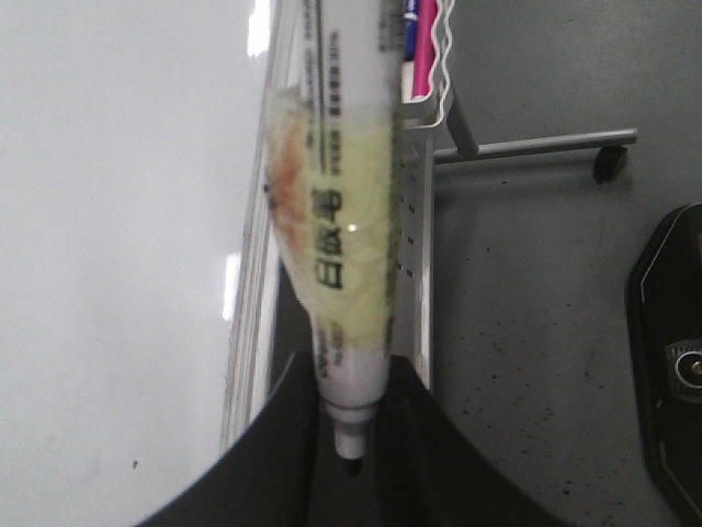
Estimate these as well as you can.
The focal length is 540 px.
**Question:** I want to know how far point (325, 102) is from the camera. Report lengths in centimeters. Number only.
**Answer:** 8.4

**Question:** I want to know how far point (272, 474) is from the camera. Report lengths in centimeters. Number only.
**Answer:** 7.1

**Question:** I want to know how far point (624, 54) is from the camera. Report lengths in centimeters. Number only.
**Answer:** 109.9

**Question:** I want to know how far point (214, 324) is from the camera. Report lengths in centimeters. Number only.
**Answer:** 24.3

